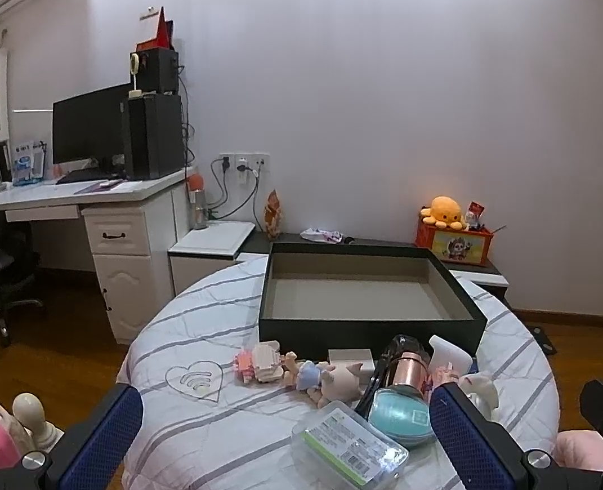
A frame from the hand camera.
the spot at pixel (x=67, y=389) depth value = 1.098 m
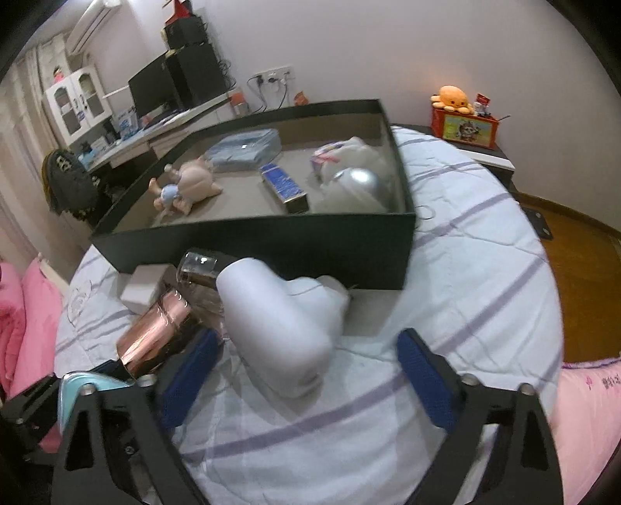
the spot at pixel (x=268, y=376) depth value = 0.091 m
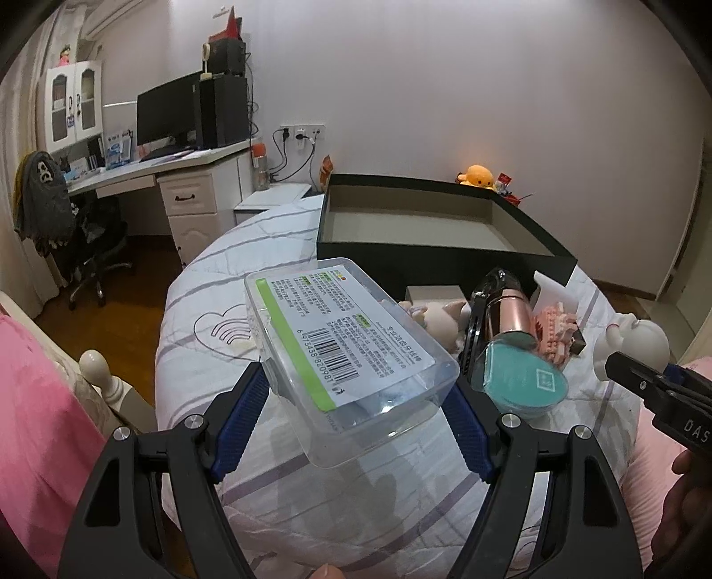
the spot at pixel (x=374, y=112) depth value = 1.187 m
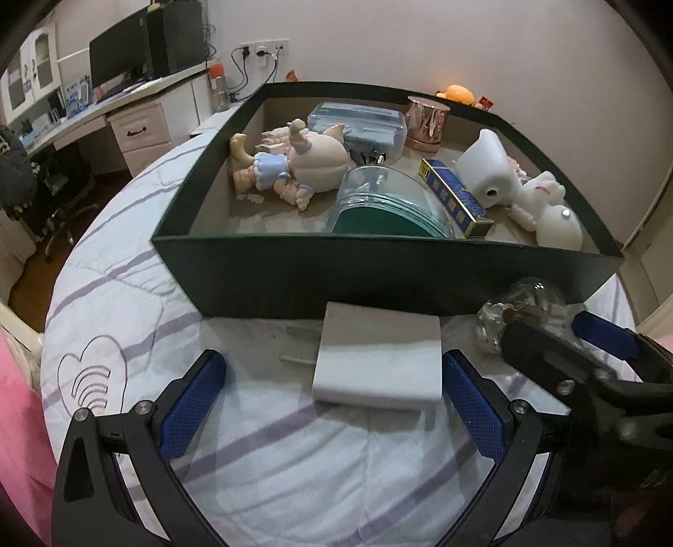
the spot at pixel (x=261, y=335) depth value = 0.114 m
